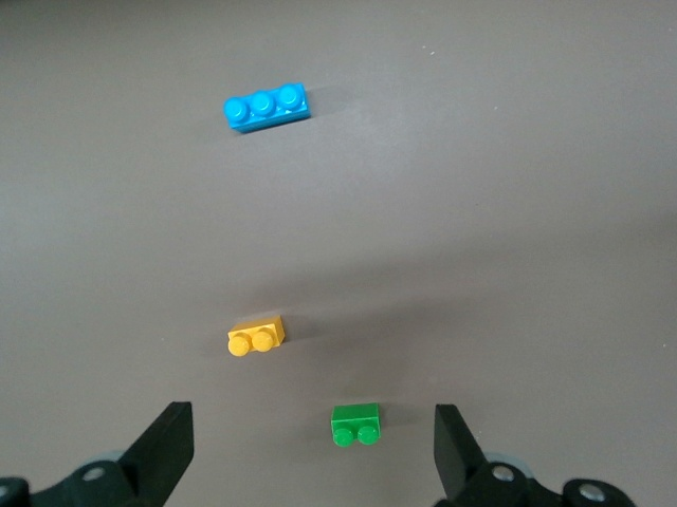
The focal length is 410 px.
Is the gripper to the left of the block at (267, 108) in the image? True or false?
false

For a student exercise: find the displacement, in the gripper frame, from the fingertips to the green two-stud brick.
right by 2.5 cm, then down by 18.5 cm, then forward by 35.7 cm

How big a vertical shift, in the gripper's frame, aims the gripper at the block at (267, 108)?
up by 20.5 cm

